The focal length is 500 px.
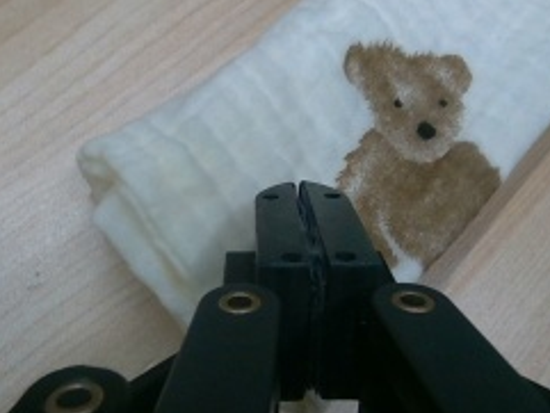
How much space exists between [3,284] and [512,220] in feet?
0.421

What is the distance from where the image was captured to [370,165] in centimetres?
12.3

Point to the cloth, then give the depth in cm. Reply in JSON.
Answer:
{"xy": [256, 131], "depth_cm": 11.9}

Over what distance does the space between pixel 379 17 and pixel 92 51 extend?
0.083 m

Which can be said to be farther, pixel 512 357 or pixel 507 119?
pixel 507 119

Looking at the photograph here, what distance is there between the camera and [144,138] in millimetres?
110

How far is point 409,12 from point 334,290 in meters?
0.108

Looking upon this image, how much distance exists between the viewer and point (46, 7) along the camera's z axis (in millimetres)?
140

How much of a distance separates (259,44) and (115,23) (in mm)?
41

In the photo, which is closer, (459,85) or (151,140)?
(151,140)

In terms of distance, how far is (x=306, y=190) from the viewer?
10.5 centimetres

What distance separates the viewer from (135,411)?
6.0cm

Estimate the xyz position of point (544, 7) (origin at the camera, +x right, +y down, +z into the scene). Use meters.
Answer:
(0.087, -0.064, 0.166)

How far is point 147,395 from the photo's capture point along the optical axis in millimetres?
65

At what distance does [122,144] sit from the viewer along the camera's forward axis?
11.3 centimetres

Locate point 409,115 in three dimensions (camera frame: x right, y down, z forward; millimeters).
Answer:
(36, -24, 134)

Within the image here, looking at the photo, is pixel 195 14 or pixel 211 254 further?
pixel 195 14

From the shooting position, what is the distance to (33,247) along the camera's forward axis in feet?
0.363
